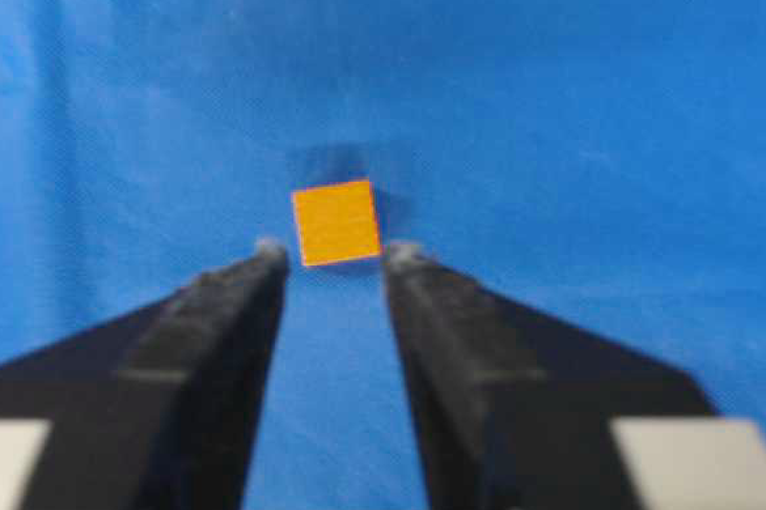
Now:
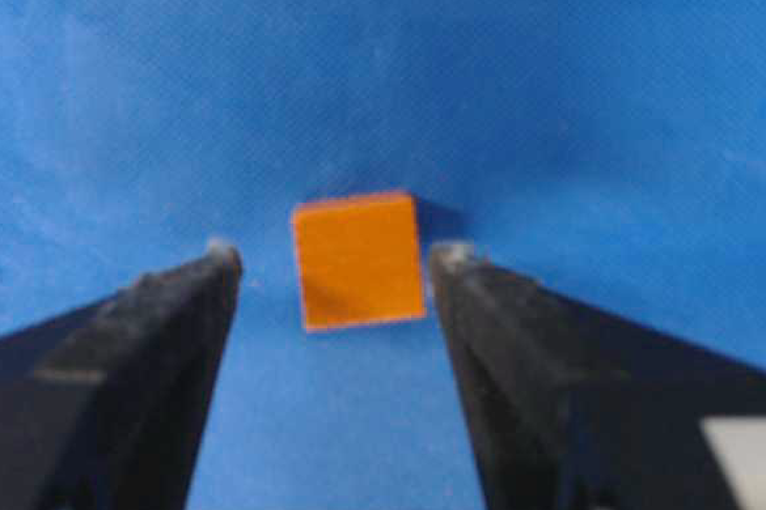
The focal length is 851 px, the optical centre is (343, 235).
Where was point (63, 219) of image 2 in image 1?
[144, 213]
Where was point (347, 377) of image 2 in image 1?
[336, 314]
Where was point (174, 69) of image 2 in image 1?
[215, 113]
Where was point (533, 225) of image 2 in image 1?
[457, 204]
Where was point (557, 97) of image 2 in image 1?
[466, 119]
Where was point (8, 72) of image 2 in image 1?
[108, 120]
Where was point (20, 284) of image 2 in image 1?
[115, 258]
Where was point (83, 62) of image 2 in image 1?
[156, 111]
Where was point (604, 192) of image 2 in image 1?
[503, 181]
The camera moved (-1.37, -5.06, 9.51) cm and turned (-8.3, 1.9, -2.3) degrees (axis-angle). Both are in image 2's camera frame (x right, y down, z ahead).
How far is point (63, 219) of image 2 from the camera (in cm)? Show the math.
Same point in image 1: (144, 213)
Lens distortion: small
With the camera's turn undone = (144, 213) rotated by (8.3, -1.9, 2.3) degrees = (114, 79)
Disparity in y = 79 - 219 = -140 px
Pixels from centre = 79 - 235 = -156 px
Depth = (focal length × move down - pixels from centre × move ahead) / disparity = (851 × (-5.06) - (-156) × 9.51) / (-140) = (-4306.06 - (-1483.56)) / (-140) = -2822.5 / (-140) = 20.2 cm
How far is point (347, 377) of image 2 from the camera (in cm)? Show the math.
Same point in image 1: (336, 314)
Lens distortion: small
With the camera's turn undone = (336, 314) rotated by (8.3, -1.9, 2.3) degrees = (307, 190)
Disparity in y = 190 - 377 = -187 px
Pixels from centre = 190 - 235 = -45 px
Depth = (focal length × move down - pixels from centre × move ahead) / disparity = (851 × (-5.06) - (-45) × 9.51) / (-187) = (-4306.06 - (-427.95)) / (-187) = -3878.11 / (-187) = 20.7 cm
